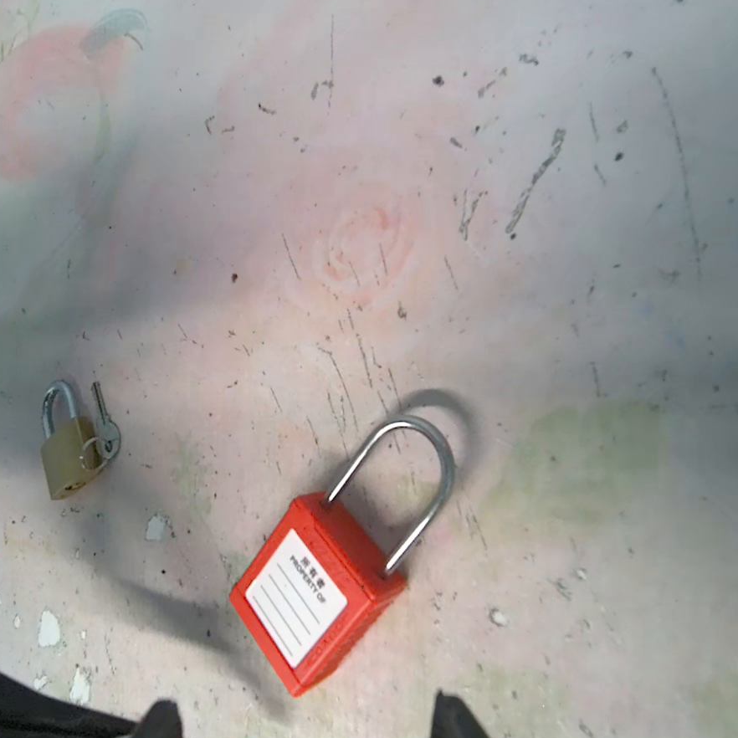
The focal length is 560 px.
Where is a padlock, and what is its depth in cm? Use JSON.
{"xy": [320, 581], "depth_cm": 16.9}
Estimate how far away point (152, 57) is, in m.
0.257
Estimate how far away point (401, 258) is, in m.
0.178
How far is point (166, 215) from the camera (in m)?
0.247
